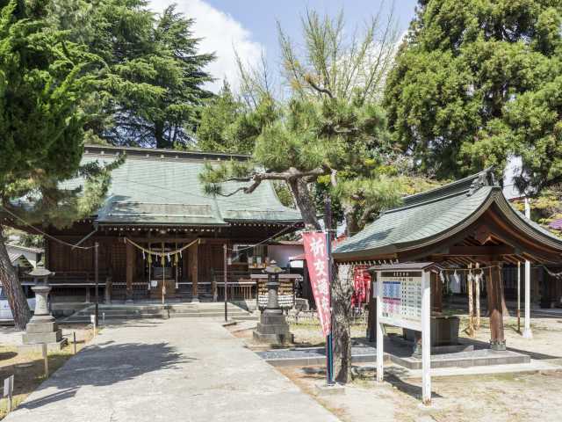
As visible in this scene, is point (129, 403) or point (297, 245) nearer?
point (129, 403)

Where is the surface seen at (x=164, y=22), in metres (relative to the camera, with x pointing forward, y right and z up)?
(35.62, -8.79, 14.23)

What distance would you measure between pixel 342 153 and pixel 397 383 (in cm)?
423

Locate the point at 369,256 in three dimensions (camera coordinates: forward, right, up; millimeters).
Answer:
(9023, 1688, -865)

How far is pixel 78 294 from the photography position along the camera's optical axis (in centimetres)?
2002

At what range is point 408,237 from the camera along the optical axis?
8.44 metres

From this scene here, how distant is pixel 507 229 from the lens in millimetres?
8938

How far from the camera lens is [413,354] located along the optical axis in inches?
398

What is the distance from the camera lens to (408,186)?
2017 centimetres

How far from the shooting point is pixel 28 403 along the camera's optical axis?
698 centimetres

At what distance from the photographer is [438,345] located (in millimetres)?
10828

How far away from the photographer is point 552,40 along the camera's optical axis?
1969 cm

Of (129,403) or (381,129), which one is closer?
(129,403)

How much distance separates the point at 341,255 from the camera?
9.98 meters

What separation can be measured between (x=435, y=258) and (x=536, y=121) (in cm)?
1159

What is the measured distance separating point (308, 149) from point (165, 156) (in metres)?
19.8

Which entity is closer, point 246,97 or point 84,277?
point 84,277

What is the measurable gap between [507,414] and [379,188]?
376 centimetres

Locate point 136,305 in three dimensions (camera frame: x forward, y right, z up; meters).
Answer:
(18.36, -5.62, -3.67)

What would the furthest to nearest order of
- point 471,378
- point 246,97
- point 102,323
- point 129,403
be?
point 246,97
point 102,323
point 471,378
point 129,403

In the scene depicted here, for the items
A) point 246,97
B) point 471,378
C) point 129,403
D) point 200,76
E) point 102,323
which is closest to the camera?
point 129,403

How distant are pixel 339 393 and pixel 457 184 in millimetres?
4958

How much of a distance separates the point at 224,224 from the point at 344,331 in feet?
40.2
